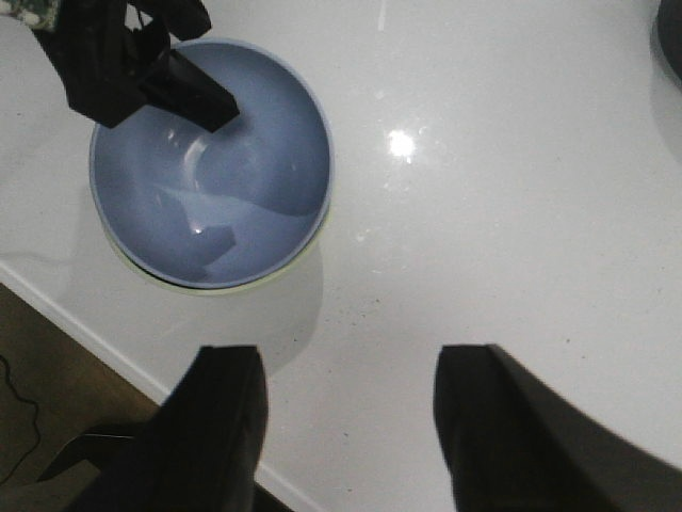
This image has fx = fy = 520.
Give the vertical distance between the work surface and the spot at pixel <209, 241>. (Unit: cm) 1.8
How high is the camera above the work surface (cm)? 32.8
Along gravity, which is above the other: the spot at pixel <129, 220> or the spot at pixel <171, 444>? spot at pixel <171, 444>
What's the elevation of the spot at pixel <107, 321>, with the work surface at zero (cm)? 0.0
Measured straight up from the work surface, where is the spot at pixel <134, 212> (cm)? 4.7
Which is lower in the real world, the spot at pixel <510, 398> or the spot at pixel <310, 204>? spot at pixel <310, 204>
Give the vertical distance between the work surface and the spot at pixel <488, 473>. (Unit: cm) 24.4
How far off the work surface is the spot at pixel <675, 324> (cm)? 0.0
